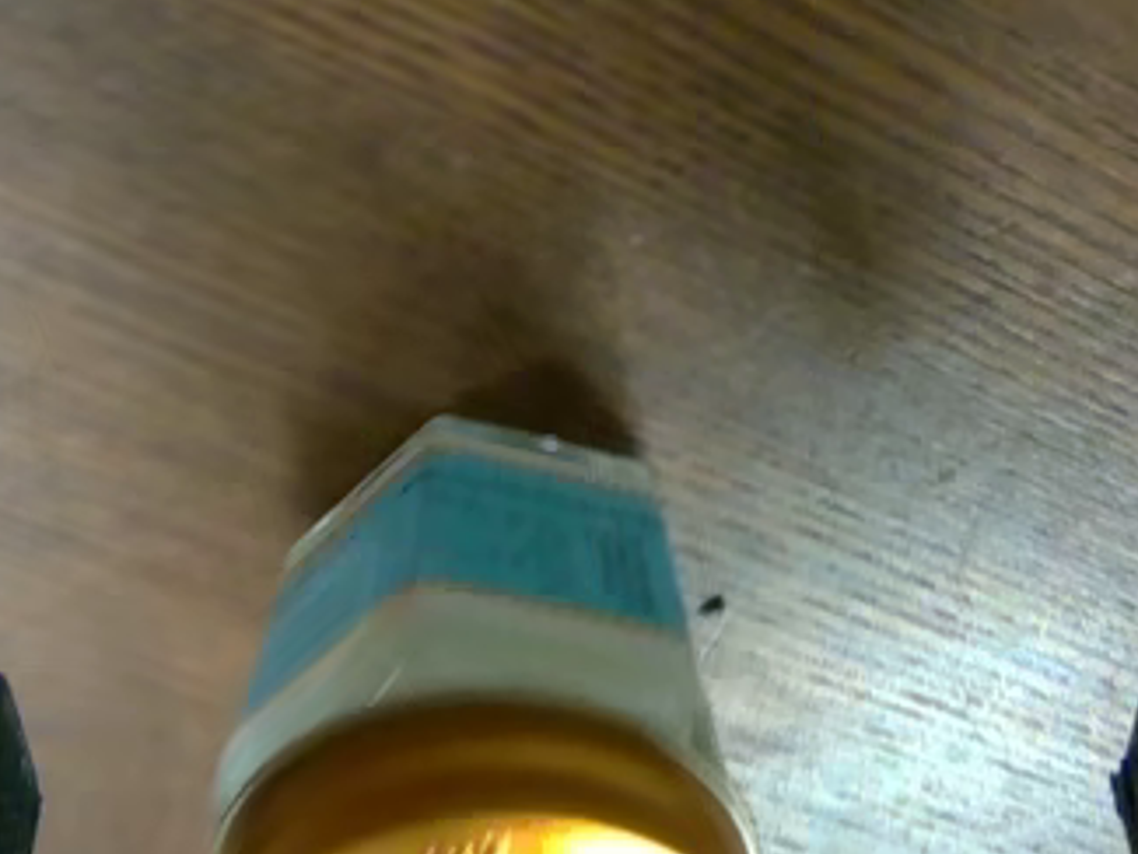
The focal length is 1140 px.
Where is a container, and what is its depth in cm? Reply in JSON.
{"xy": [470, 796], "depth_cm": 7.3}
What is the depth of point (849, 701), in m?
0.13
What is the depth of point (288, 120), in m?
0.10
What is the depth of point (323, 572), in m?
0.11
